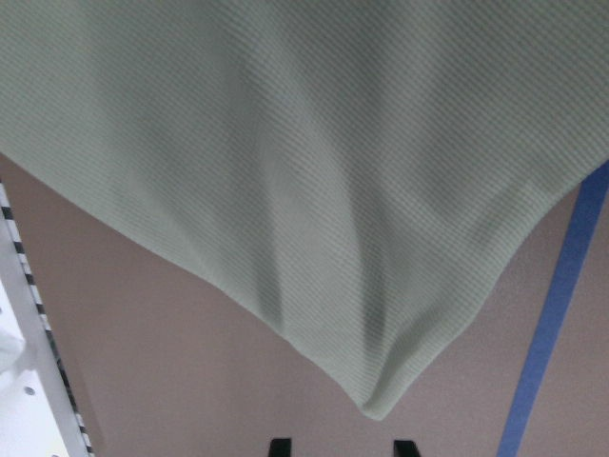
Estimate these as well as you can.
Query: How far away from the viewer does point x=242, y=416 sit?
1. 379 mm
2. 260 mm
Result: 2.
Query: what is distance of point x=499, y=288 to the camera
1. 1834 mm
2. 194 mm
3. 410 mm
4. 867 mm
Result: 2.
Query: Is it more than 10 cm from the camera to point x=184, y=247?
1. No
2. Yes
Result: 2.
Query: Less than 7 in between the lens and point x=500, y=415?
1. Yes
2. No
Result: 2.
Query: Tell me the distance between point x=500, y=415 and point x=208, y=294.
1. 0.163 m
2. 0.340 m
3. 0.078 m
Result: 1.
